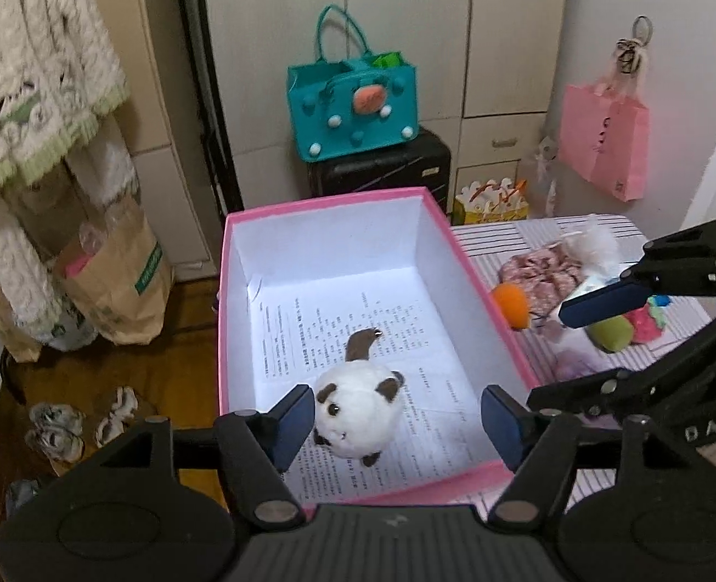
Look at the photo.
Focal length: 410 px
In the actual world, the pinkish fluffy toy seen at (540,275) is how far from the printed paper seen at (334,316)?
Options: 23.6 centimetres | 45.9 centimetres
23.6 centimetres
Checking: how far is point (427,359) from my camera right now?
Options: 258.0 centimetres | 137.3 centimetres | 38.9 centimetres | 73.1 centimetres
38.9 centimetres
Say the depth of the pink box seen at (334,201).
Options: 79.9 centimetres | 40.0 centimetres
40.0 centimetres
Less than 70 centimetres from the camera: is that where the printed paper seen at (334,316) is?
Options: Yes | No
Yes
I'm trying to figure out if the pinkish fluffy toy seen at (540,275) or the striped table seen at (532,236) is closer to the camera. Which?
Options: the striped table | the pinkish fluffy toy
the pinkish fluffy toy
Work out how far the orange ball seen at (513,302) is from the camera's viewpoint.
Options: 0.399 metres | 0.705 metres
0.399 metres
